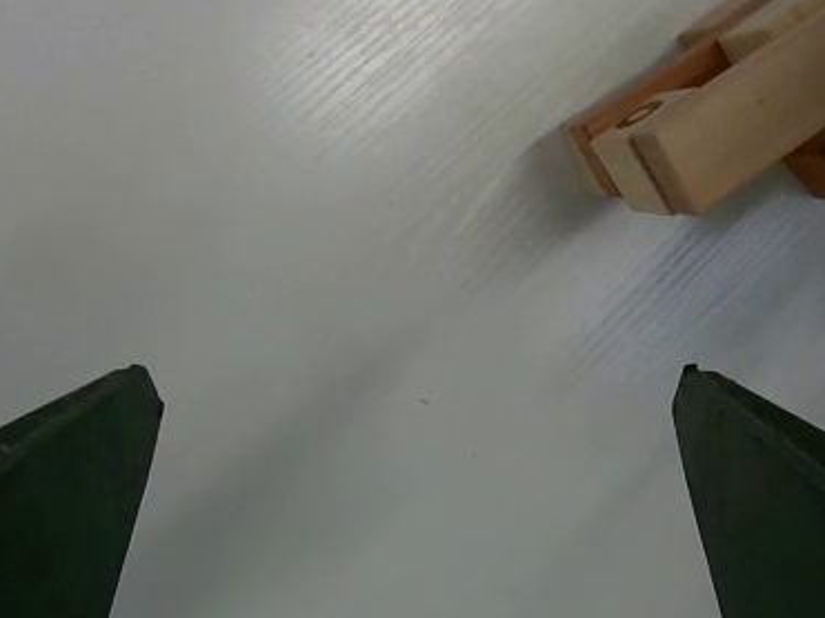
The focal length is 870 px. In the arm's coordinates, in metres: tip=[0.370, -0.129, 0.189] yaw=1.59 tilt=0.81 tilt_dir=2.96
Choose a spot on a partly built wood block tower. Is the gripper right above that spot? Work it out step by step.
Partly built wood block tower: at (743, 103)
Spot straight below the gripper: (334, 292)
Offset right in the image: about 0.117 m
Offset up in the image: about 0.061 m
Image right, in the arm's axes = (cos(yaw), sin(yaw)) = (cos(1.59), sin(1.59)) = (-0.019, 1.000)
Image up, in the arm's axes = (-sin(yaw), cos(yaw)) = (-1.000, -0.019)
Move = offset right * image right + offset up * image up = 0.117 * (-0.019, 1.000) + 0.061 * (-1.000, -0.019) = (-0.063, 0.116) m
New position = tip + move = (0.370, -0.129) + (-0.063, 0.116) = (0.307, -0.013) m
Length of the move = sqrt((-0.063)^2 + 0.116^2) = 0.132 m
Lined up (within 0.02 m)? 0.132 >= 0.02, so no
